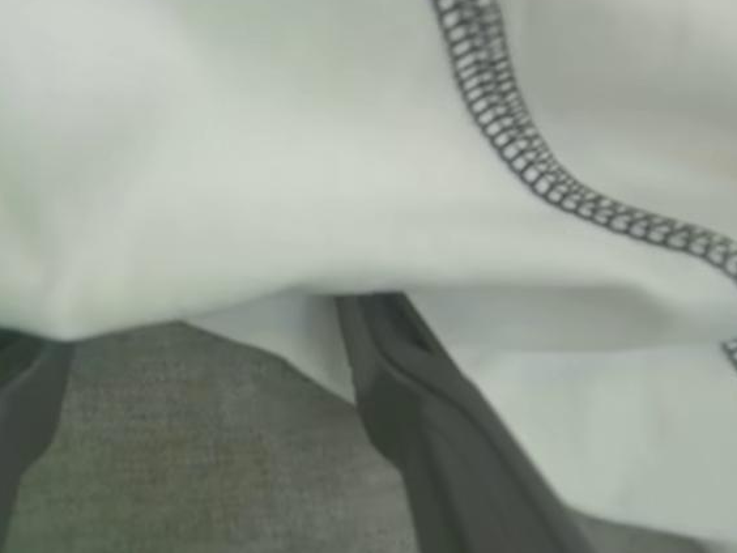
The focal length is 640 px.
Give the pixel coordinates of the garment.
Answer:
(135, 35)

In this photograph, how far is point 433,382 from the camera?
0.081m

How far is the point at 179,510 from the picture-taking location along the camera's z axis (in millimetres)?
85

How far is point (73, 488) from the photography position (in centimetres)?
7.8

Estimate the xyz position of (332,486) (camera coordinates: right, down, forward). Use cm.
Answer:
(-0.5, 3.0, 9.7)

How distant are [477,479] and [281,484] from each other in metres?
0.032

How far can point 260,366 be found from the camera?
0.303 ft

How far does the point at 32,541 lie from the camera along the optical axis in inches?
2.97

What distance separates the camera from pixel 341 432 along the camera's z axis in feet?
0.322

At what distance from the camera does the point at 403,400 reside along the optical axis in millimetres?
82

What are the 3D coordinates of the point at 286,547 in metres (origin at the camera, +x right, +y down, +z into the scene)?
(-0.011, 0.038, 0.093)

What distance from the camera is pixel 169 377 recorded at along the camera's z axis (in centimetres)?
8.5
